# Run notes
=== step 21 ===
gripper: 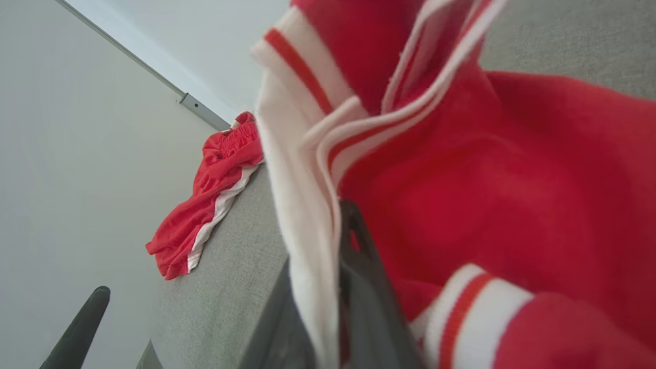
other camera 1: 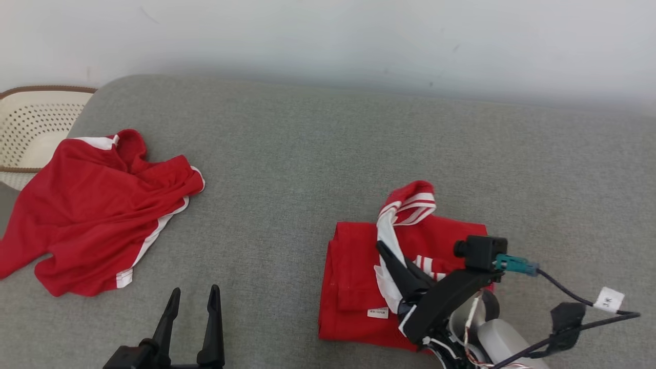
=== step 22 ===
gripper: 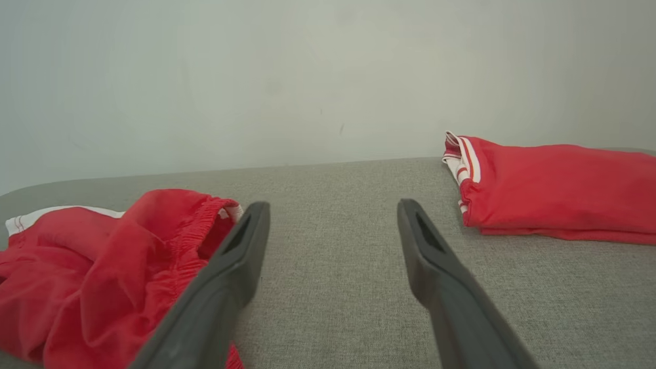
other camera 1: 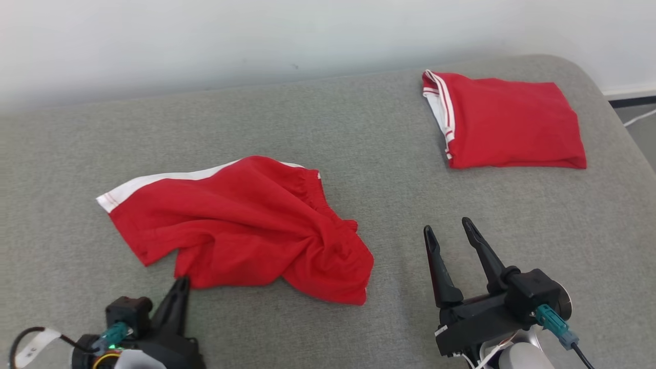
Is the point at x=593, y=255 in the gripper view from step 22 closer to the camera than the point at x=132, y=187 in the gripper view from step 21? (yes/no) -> Yes.
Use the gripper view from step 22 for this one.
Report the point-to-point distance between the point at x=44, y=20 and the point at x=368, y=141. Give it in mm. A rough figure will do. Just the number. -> 599
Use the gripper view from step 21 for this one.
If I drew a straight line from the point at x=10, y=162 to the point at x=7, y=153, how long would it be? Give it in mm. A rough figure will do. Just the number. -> 25
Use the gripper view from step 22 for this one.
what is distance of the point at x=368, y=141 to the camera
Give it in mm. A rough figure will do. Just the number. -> 565
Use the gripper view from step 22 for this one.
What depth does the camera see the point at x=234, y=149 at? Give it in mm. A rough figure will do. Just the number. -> 617
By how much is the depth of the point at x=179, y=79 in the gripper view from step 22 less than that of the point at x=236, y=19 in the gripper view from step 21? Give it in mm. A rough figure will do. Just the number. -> 168
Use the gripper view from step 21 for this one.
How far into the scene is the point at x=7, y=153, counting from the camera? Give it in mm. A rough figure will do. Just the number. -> 809
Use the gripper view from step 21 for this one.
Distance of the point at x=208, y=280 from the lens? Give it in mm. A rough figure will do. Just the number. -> 351
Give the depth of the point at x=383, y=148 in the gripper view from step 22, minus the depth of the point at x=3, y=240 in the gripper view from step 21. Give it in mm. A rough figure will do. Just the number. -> -234
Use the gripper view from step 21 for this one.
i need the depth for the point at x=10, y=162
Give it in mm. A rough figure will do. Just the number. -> 812
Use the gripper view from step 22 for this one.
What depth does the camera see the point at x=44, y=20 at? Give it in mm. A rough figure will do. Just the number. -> 573
